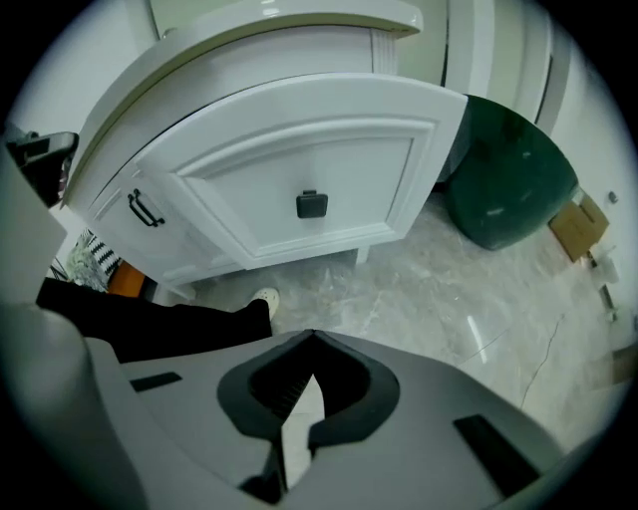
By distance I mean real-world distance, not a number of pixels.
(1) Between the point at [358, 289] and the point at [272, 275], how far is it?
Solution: It's about 40.5 centimetres.
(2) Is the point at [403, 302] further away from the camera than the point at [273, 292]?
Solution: No.
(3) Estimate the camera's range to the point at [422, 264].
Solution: Roughly 60.4 centimetres.
